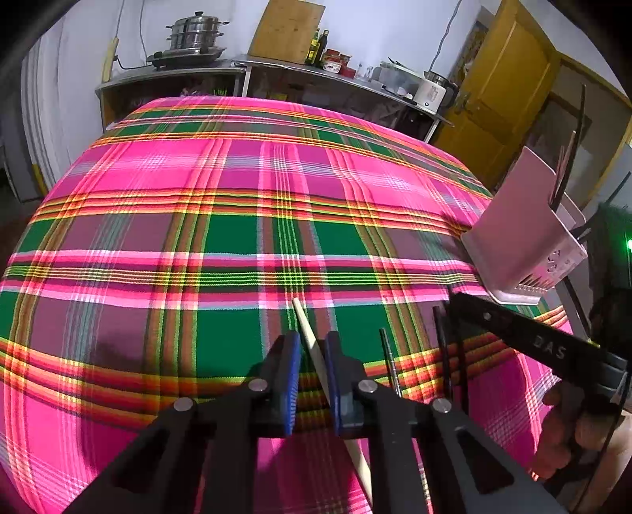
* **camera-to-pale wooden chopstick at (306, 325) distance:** 5.2 inches
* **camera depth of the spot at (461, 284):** 7.7 inches
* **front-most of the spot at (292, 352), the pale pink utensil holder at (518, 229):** the spot at (292, 352)
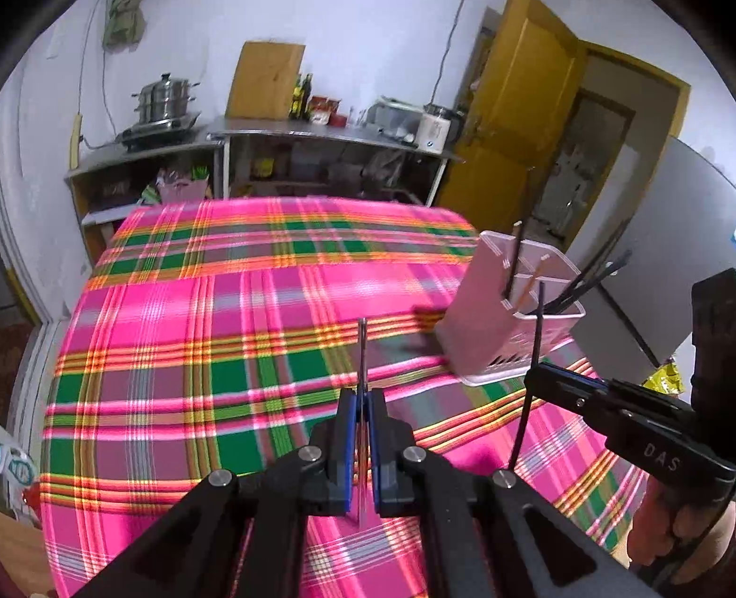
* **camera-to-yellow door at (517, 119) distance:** 51.5 inches
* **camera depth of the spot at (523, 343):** 11.0 inches
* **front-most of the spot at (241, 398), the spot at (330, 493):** the spot at (330, 493)
